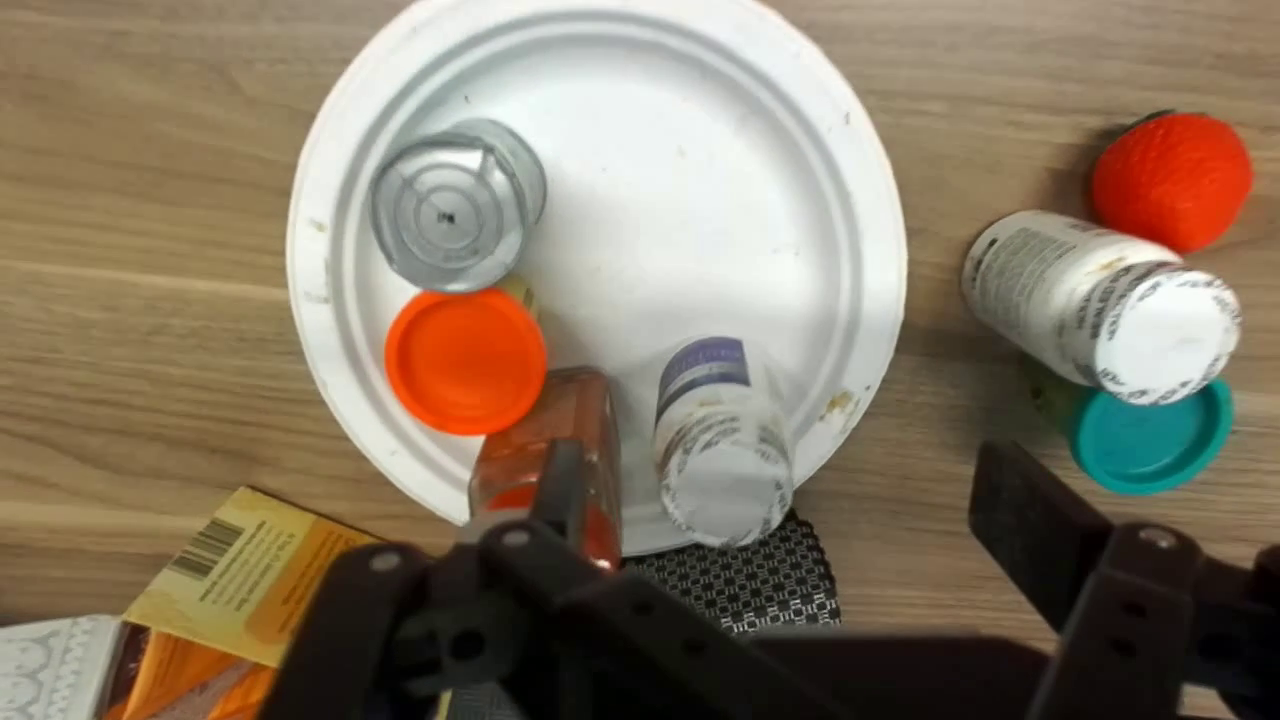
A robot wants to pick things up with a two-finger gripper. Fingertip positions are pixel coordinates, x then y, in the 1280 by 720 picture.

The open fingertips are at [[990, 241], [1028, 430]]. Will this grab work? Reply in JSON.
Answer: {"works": false, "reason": "slips"}

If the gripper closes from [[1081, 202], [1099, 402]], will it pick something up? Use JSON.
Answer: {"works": true}

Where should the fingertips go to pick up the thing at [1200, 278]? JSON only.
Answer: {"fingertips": [[1032, 395], [1161, 206]]}

